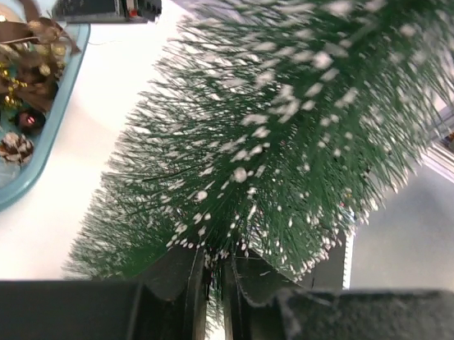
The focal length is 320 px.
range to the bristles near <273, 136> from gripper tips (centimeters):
5.9
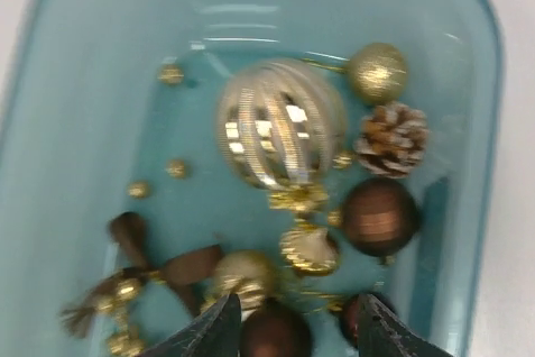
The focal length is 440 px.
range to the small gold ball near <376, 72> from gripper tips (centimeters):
18.3
